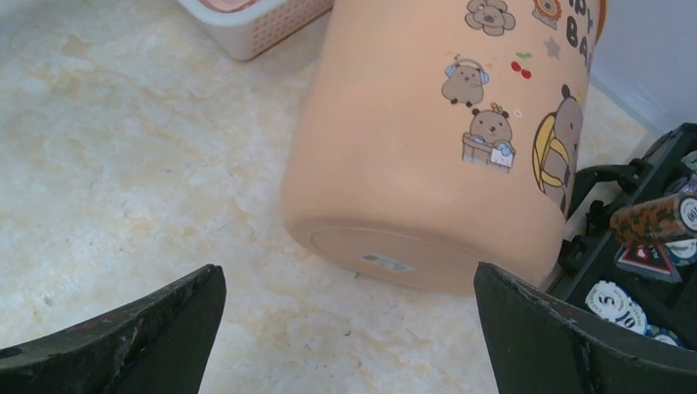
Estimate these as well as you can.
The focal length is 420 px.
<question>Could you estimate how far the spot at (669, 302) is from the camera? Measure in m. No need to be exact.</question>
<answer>The spot at (669, 302) sits about 0.38 metres away.</answer>
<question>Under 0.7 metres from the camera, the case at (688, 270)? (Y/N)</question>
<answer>Y.</answer>
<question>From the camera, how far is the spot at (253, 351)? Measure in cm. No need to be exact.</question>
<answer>The camera is 38 centimetres from the spot at (253, 351).</answer>
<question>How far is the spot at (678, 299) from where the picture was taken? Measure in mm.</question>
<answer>Roughly 377 millimetres.</answer>
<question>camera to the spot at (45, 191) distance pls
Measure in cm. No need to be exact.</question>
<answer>Approximately 42 centimetres.</answer>
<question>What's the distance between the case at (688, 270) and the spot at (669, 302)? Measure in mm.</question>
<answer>About 41 millimetres, straight-line.</answer>
